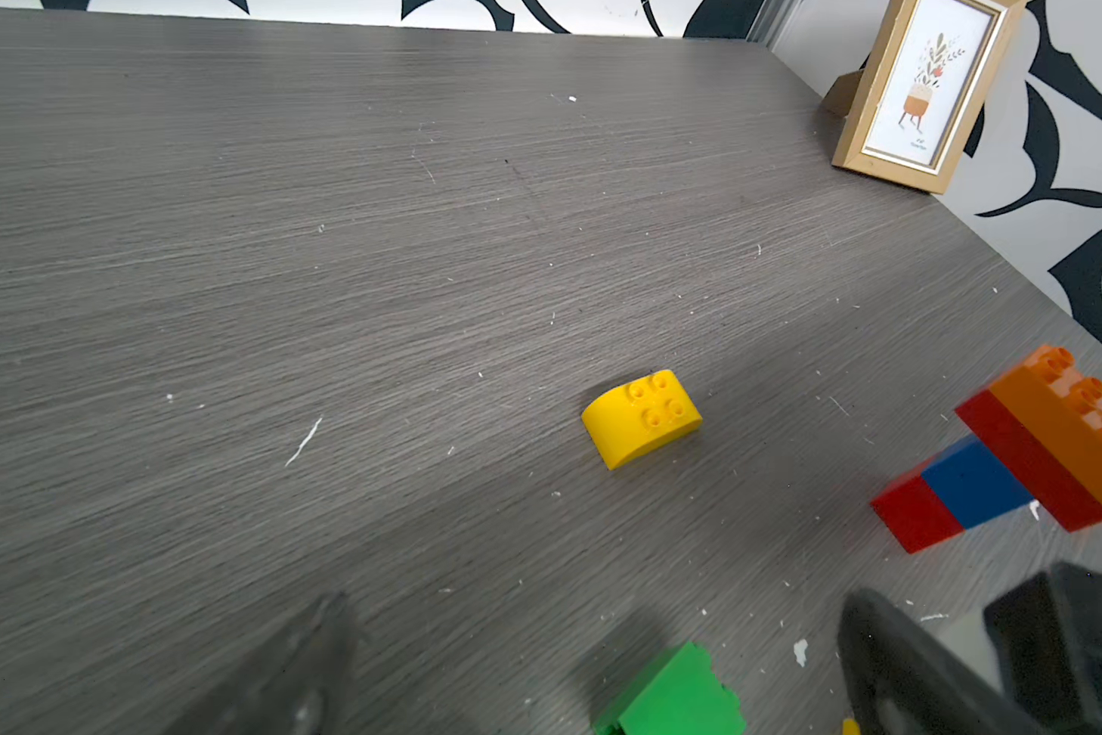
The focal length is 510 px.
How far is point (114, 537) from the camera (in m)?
0.18
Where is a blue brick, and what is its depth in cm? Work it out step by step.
Position in the image: (966, 474)
Opposite edges: (949, 511), (1001, 463)
Size in pixels = sqrt((1001 - 949)**2 + (511 - 463)**2) = 71 px
True size ~ 3.5 cm
Distance from the camera = focal length * true size / size in pixels = 510 * 3.5 / 71 = 25.1 cm
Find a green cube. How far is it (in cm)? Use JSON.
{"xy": [669, 729], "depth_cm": 17.3}
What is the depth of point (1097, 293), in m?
0.57
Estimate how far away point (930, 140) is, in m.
0.58
